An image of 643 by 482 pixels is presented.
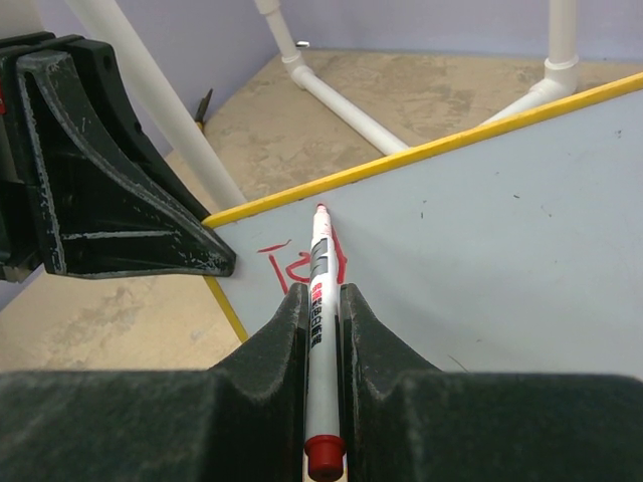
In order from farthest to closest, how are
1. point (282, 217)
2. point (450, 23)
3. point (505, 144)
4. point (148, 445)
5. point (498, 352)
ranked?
1. point (450, 23)
2. point (498, 352)
3. point (282, 217)
4. point (505, 144)
5. point (148, 445)

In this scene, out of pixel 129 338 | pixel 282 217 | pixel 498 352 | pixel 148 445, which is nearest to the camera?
pixel 148 445

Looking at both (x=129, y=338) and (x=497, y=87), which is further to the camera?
(x=497, y=87)

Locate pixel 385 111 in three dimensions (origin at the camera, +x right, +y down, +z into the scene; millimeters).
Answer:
(88, -178, 602)

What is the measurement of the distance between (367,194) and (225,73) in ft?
2.256

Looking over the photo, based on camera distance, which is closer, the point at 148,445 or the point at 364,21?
the point at 148,445

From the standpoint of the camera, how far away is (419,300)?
232mm

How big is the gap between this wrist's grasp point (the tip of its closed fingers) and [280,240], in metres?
0.084

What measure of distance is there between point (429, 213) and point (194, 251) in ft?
0.384

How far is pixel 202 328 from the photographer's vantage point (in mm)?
467

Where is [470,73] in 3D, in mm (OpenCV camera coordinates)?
(203, -227, 589)

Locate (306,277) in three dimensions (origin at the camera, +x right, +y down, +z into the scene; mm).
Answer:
(-8, 19, 231)

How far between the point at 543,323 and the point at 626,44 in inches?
18.38

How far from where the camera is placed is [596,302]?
219mm

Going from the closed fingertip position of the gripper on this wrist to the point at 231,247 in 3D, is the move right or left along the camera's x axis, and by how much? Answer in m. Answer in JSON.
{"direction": "left", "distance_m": 0.048}

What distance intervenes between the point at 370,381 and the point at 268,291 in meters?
0.169

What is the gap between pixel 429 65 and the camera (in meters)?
0.636

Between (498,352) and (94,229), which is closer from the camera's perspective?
(94,229)

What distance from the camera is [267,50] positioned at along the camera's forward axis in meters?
0.857

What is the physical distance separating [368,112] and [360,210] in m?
0.436

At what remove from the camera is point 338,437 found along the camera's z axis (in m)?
0.091

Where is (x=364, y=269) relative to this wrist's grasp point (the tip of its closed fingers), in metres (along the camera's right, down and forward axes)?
(0.021, -0.013, 0.078)

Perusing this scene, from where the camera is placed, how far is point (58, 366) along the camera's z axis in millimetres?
506

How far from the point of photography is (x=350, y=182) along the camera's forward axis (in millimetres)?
209

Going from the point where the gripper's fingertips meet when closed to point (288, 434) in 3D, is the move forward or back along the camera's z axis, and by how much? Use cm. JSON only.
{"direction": "back", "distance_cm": 7.2}

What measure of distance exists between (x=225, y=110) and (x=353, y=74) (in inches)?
9.24

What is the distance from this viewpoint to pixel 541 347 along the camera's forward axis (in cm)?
23.7
